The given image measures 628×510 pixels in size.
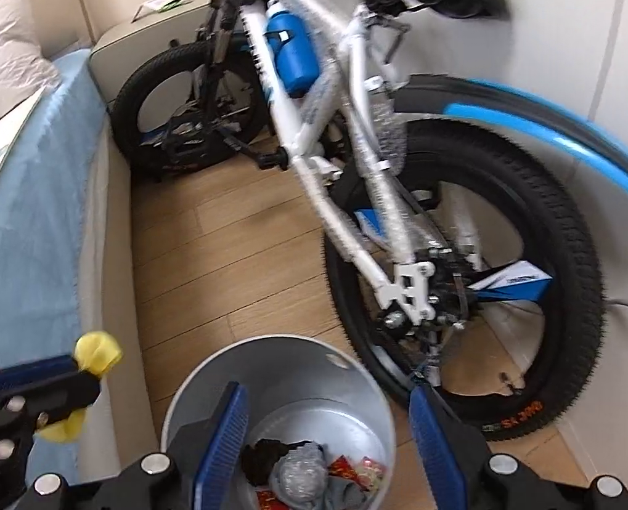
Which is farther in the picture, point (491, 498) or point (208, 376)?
point (208, 376)

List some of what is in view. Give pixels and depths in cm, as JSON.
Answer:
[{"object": "bin", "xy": [199, 388], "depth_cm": 37.1}, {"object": "yellow wrapper", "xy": [99, 354], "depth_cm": 15.3}, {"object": "blue sheet", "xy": [21, 246], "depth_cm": 32.2}]

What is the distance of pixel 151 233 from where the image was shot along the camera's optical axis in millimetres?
944

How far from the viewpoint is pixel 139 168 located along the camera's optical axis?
973 millimetres

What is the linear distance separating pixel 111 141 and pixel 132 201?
0.26m

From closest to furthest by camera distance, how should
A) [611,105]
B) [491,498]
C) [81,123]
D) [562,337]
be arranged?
[491,498]
[611,105]
[562,337]
[81,123]

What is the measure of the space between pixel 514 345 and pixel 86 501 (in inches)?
25.70

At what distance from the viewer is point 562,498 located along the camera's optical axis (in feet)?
0.19

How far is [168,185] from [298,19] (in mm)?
689

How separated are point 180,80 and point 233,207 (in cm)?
36.6

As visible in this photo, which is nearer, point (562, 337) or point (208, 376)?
point (562, 337)

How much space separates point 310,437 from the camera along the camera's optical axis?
54.6cm

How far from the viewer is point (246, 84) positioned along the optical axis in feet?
2.99

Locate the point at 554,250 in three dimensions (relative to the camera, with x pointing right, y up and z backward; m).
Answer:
(0.226, 0.010, -0.307)

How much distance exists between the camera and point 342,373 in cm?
40.2

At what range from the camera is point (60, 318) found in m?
0.34

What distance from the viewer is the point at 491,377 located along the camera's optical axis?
0.58 meters

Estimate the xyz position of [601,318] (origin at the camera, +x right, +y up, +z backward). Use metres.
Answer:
(0.277, -0.053, -0.285)
